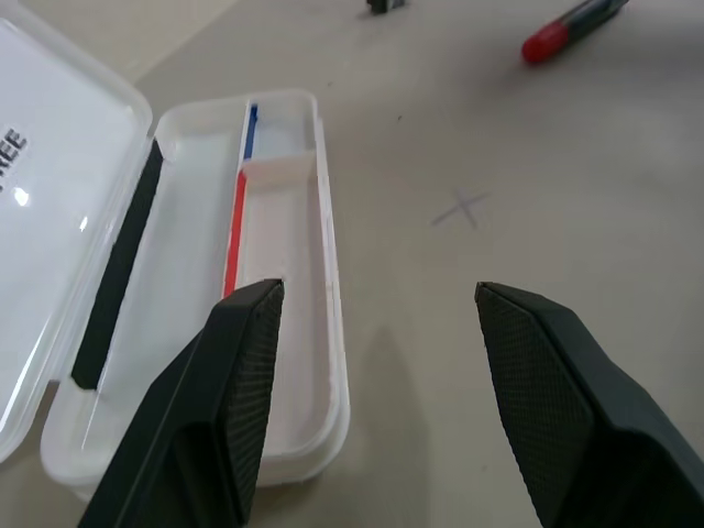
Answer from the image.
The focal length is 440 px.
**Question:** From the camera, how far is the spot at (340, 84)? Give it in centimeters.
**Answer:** 26.5 cm

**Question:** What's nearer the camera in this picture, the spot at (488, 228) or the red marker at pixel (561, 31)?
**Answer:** The spot at (488, 228)

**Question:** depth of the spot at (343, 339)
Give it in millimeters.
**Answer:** 146 mm

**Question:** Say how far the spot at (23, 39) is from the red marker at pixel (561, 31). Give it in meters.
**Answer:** 0.285 m

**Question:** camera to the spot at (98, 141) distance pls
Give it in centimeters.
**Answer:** 19.3 cm

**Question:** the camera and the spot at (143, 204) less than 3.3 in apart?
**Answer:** No

